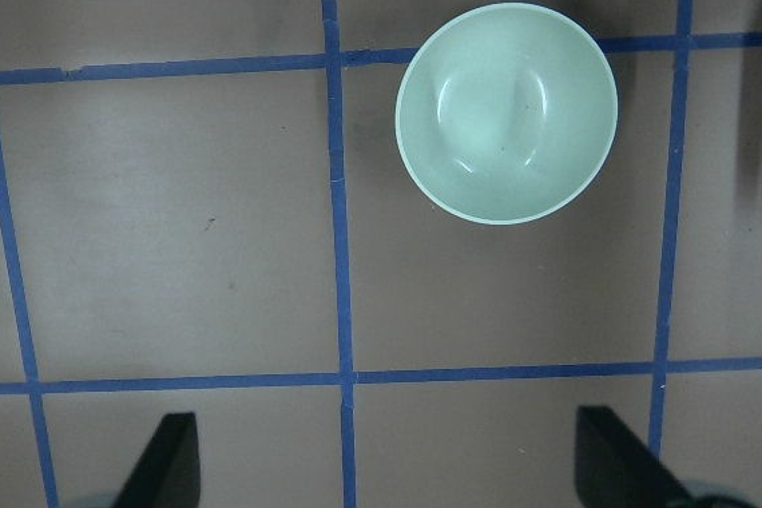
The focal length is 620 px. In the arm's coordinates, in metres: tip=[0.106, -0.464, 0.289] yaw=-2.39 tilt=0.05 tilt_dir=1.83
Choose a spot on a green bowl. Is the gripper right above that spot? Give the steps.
Green bowl: pixel (508, 98)
Where the gripper would land: (365, 222)
Error right in the image ≈ 0.100 m
Error up in the image ≈ 0.086 m
Image right, in the arm's axes = (cos(yaw), sin(yaw)) = (cos(-2.39), sin(-2.39)) = (-0.731, -0.683)
Image up, in the arm's axes = (-sin(yaw), cos(yaw)) = (0.683, -0.731)
Move = error right · image right + error up · image up = 0.100 · (-0.731, -0.683) + 0.086 · (0.683, -0.731) = (-0.014, -0.131) m
New position = tip + move = (0.106, -0.464) + (-0.014, -0.131) = (0.092, -0.595) m
Length of the move = √((-0.014)² + (-0.131)²) = 0.132 m
Lined up (within 0.02 m)? 0.132 ≥ 0.02, so no
